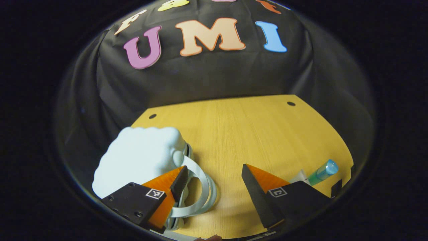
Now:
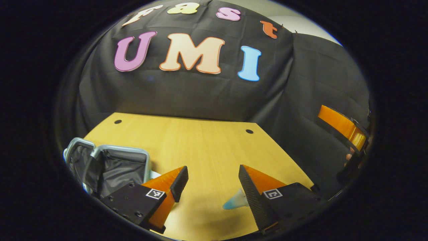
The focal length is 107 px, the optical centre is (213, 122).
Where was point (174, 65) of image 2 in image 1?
[195, 49]
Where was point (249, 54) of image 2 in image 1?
[266, 28]
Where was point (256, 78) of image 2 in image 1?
[284, 49]
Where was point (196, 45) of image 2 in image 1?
[209, 27]
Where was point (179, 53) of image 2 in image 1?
[195, 37]
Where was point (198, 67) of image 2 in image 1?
[220, 46]
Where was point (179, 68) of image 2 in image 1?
[202, 51]
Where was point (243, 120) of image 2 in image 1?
[282, 93]
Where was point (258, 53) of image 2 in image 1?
[274, 26]
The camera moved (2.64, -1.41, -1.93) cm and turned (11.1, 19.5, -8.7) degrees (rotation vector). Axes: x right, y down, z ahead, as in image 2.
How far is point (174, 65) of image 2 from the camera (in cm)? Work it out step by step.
Same point in image 1: (195, 49)
Lens distortion: too large to triangulate
Depth by eye ≈ 46.5 cm
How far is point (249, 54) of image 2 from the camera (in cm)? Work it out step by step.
Same point in image 1: (266, 28)
Lens distortion: too large to triangulate
Depth by eye ≈ 52.0 cm
